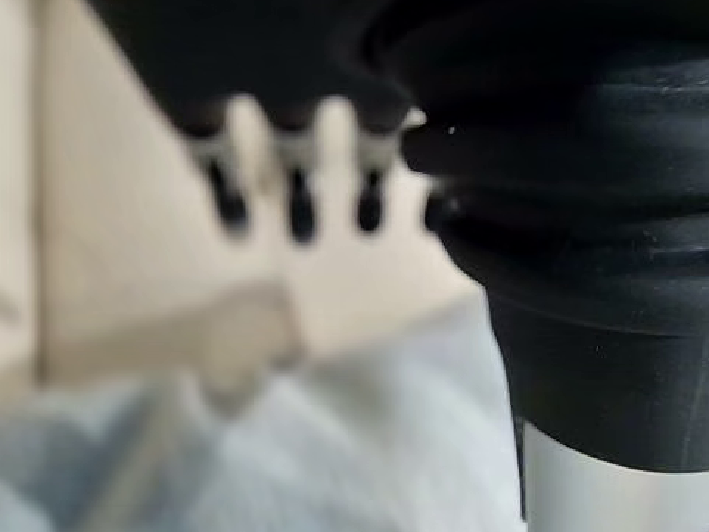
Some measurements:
**Question:** Tell me the distance from the viewpoint to pixel column 694, row 391. Answer in centimeters.
**Answer:** 6.5 cm

**Question:** How far away does pixel column 697, row 518 sit from the point where this was shot? Answer in centimeters.
**Answer:** 7.6 cm

**Question:** Say the depth of pixel column 690, row 414. Answer in centimeters.
**Answer:** 6.6 cm

**Question:** What is the distance between pixel column 690, row 414 and pixel column 696, row 189, measured point to point? Answer in centimeters.
**Answer:** 3.5 cm

**Question:** Measure pixel column 485, row 190 to pixel column 694, row 391, straight line. Answer in centimeters.
**Answer:** 4.2 cm

